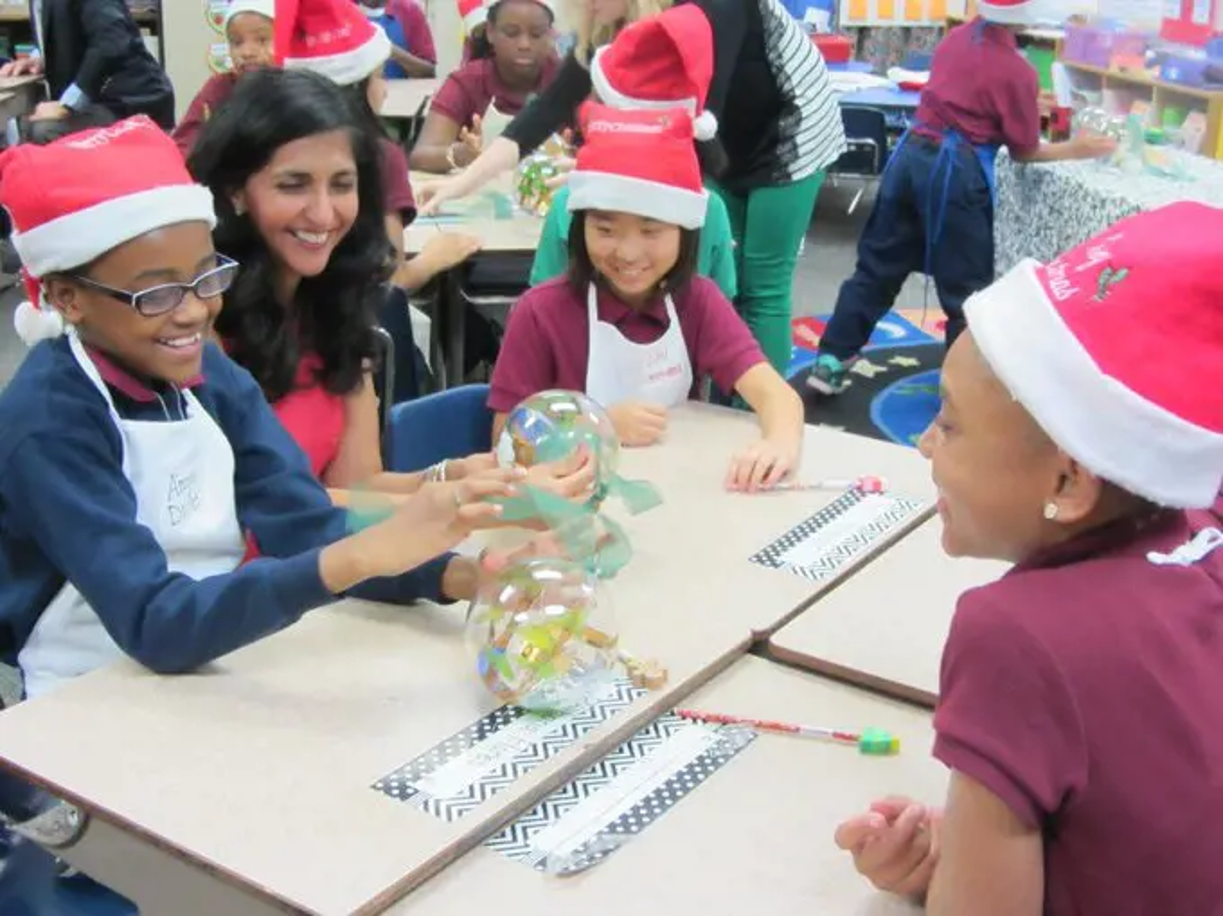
The camera is separated from the striped pencil at (806,731) by 1.88 m.
The camera is separated from the black eyeglasses at (169,290) by 2.03 m.
The camera's distance to point (428,418) comes out to 2.55 m.
Between point (207,551) and point (137,767), the lens is nearest to point (137,767).
The 3D distance between the black eyeglasses at (169,290) and the striped pencil at (806,731) comes to 0.73 m.
